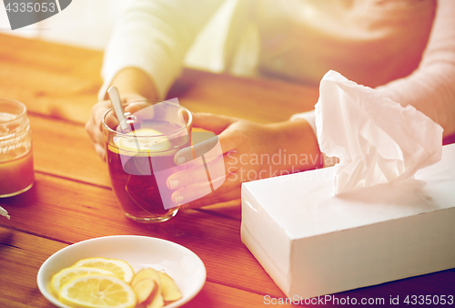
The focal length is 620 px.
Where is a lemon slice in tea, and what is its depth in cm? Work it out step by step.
Location: (144, 141)
Edge pixels: (116, 141), (168, 141)
Apparent size = 168 - 116 = 52 px
Physical size: about 4.9 cm
Distance from the camera = focal length * physical size / apparent size = 620 * 4.9 / 52 = 58.4 cm
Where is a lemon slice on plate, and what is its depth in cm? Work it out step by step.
Location: (72, 274)
Edge pixels: (51, 282), (111, 272)
Apparent size = sqrt((111 - 51)^2 + (282 - 272)^2) = 61 px
Physical size: about 5.0 cm
Distance from the camera = focal length * physical size / apparent size = 620 * 5.0 / 61 = 50.8 cm
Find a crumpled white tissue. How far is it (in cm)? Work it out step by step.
Location: (372, 135)
Edge pixels: (315, 106), (431, 164)
Apparent size = sqrt((431 - 315)^2 + (164 - 106)^2) = 130 px
Physical size: about 11.9 cm
Distance from the camera = focal length * physical size / apparent size = 620 * 11.9 / 130 = 56.8 cm
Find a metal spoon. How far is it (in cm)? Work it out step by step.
Location: (117, 107)
Edge pixels: (111, 87), (126, 129)
Apparent size = sqrt((126 - 111)^2 + (129 - 87)^2) = 45 px
Physical size: about 4.5 cm
Distance from the camera = focal length * physical size / apparent size = 620 * 4.5 / 45 = 62.0 cm
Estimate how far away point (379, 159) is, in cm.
56.3
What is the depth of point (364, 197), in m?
0.55
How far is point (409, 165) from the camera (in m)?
0.56
